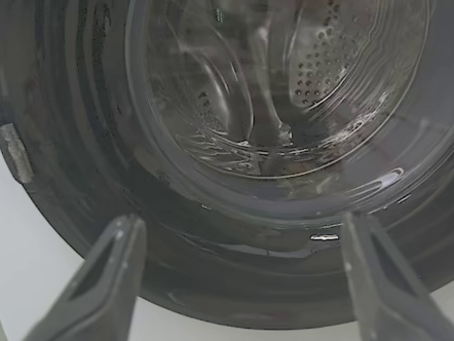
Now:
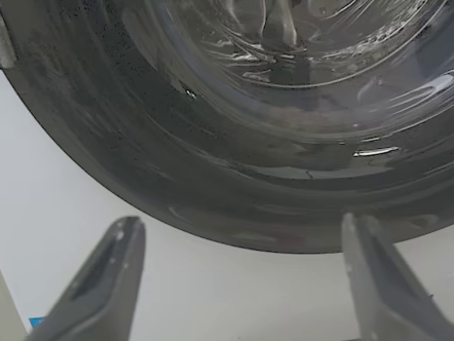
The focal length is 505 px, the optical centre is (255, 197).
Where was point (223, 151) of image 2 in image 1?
[212, 241]
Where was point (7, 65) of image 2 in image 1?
[26, 180]
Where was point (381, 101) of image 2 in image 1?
[350, 189]
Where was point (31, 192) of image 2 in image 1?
[43, 285]
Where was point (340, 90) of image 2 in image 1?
[314, 182]
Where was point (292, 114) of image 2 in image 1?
[272, 205]
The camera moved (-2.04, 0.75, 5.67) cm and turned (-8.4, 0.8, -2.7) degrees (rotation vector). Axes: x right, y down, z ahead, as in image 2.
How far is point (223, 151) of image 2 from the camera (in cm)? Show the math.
Match in image 1: (212, 241)
Lens distortion: small
With the camera's turn undone = (212, 241) rotated by (8.4, -0.8, 2.7) degrees = (205, 165)
Shift in x = 205 - 223 = -18 px
Pixels from centre = 205 - 255 = -50 px
Depth = (focal length * move right - pixels from centre * move ahead) / shift = (505 * (-2.04) - (-50) * 5.67) / (-18) = (-1030.2 - (-283.5)) / (-18) = -746.7 / (-18) = 41.5 cm
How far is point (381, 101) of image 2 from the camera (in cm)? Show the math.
Match in image 1: (350, 189)
Lens distortion: small
With the camera's turn undone = (350, 189) rotated by (8.4, -0.8, 2.7) degrees = (346, 119)
Shift in x = 346 - 381 = -35 px
Pixels from centre = 346 - 255 = 91 px
Depth = (focal length * move right - pixels from centre * move ahead) / shift = (505 * (-2.04) - 91 * 5.67) / (-35) = (-1030.2 - 515.97) / (-35) = -1546.17 / (-35) = 44.2 cm
